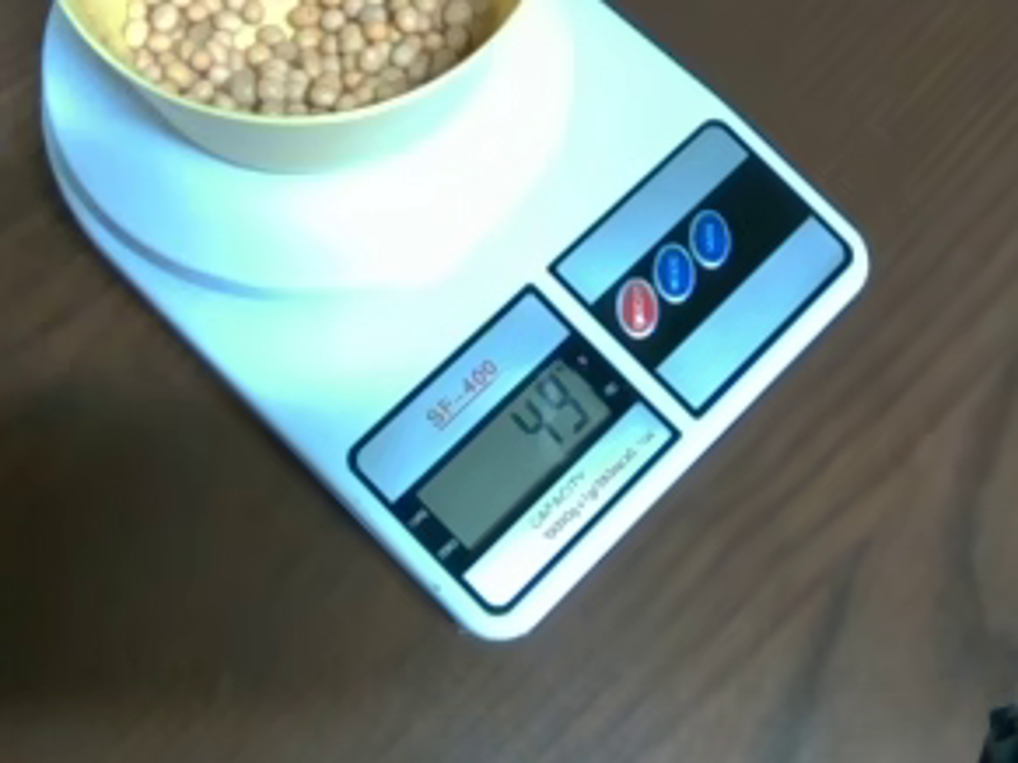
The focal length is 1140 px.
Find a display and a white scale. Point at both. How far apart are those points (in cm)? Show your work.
Display: pixel (554, 414), depth: about 28.9 cm
White scale: pixel (498, 309), depth: about 29.3 cm
Gap in the image plane: about 3.0 cm
Depth gap = 29.3 - 28.9 = 0.4 cm
Distance = sqrt(gap in the image plane^2 + depth gap^2) = sqrt(3.0^2 + 0.4^2) = 3.0 cm
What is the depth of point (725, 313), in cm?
29.9
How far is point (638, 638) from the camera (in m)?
0.287
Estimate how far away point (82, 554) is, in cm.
29.2
